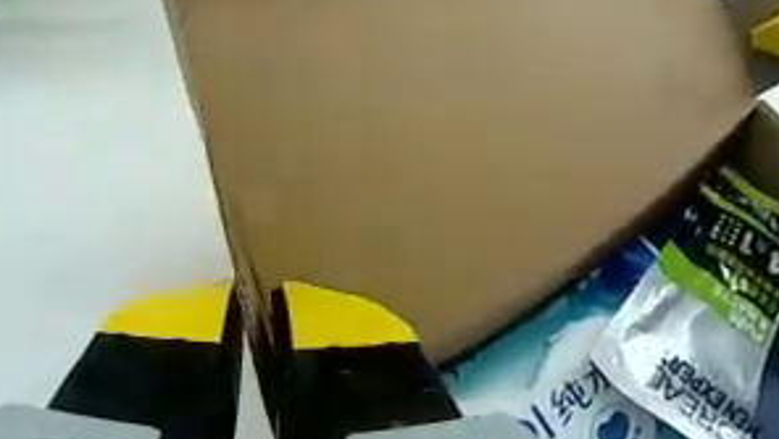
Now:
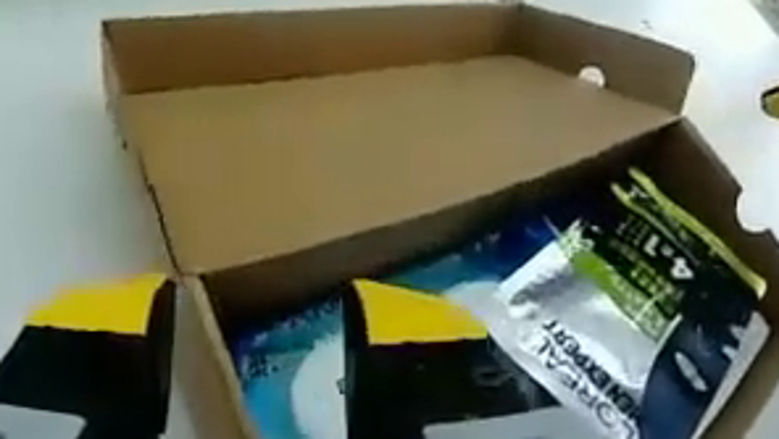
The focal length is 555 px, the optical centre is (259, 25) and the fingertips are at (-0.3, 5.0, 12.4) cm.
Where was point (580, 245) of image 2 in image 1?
[678, 259]
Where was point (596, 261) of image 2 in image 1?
[695, 272]
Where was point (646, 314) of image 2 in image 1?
[750, 319]
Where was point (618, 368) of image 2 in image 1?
[731, 383]
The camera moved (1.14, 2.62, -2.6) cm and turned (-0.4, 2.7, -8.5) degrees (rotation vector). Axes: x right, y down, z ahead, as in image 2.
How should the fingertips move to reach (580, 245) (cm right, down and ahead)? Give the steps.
In image 1: (678, 259)
Lens distortion: too large to triangulate
Depth ≈ 21.1 cm
Right of the camera ≈ 14.8 cm
Down from the camera ≈ 10.2 cm
Offset = (right, down, depth) − fingertips = (14.8, 10.2, 21.1) − (-0.3, 5.0, 12.4) = (15.1, 5.2, 8.7) cm
Between the fingers? no
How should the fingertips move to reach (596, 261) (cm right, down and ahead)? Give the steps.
In image 1: (695, 272)
Lens distortion: too large to triangulate
Depth ≈ 20.3 cm
Right of the camera ≈ 15.4 cm
Down from the camera ≈ 10.8 cm
Offset = (right, down, depth) − fingertips = (15.4, 10.8, 20.3) − (-0.3, 5.0, 12.4) = (15.7, 5.8, 7.9) cm
Between the fingers? no
